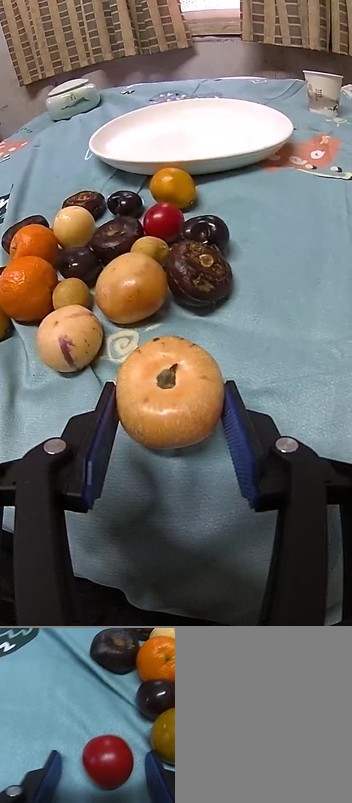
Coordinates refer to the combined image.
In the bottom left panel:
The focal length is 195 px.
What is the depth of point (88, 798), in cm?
10.7
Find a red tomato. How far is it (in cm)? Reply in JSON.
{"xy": [108, 761], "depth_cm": 10.1}
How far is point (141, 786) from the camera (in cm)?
11.2
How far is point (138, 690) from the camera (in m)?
0.140
